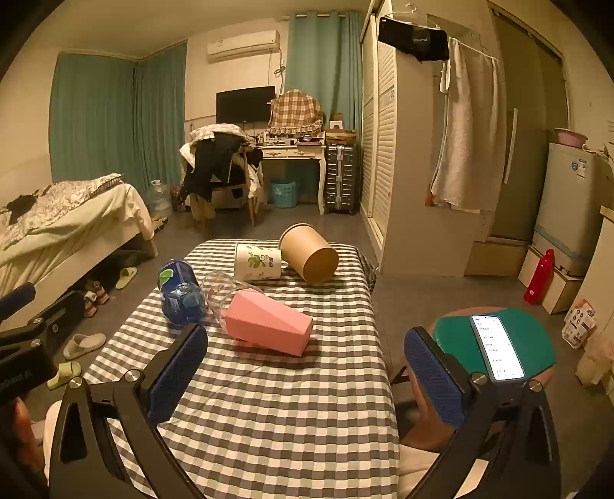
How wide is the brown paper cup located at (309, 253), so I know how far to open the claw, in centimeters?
8
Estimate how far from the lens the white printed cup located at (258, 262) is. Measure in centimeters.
40
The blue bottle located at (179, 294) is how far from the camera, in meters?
0.29
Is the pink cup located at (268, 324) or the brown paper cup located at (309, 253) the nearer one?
pink cup
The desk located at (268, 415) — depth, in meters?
0.20
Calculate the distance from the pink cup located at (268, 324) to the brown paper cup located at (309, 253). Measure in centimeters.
16
